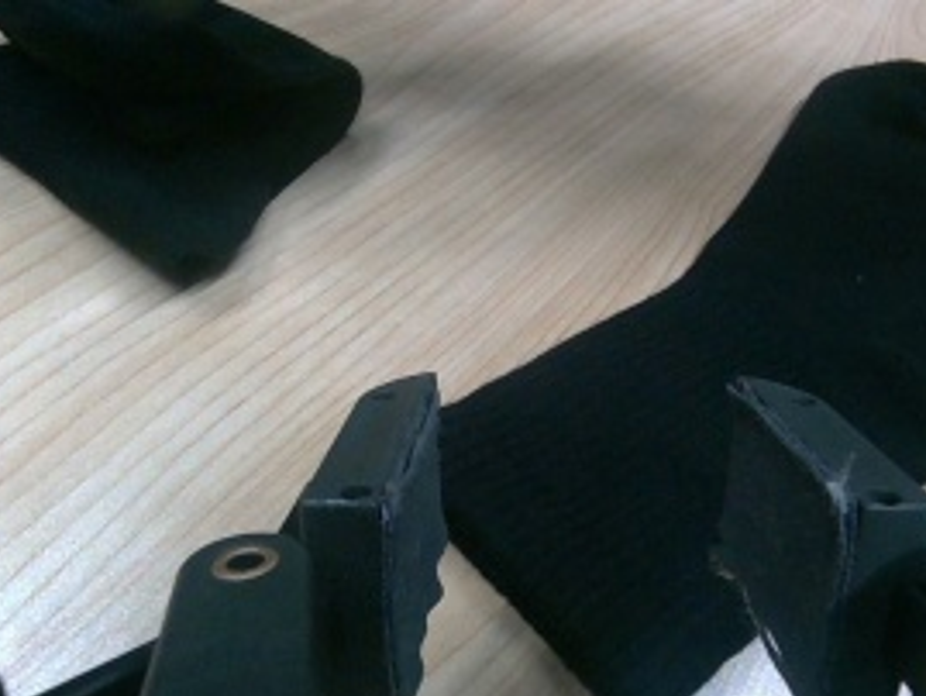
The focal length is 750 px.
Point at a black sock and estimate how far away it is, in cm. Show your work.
Location: (163, 115)
Endpoints: (9, 46), (286, 184)
Size in pixels = sqrt((286 - 9)^2 + (184 - 46)^2) = 309 px
Physical size: about 7.5 cm
Distance from the camera = focal length * physical size / size in pixels = 750 * 7.5 / 309 = 18.2 cm
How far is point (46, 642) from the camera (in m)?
0.119
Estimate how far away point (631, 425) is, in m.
0.159
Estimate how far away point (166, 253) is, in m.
0.156
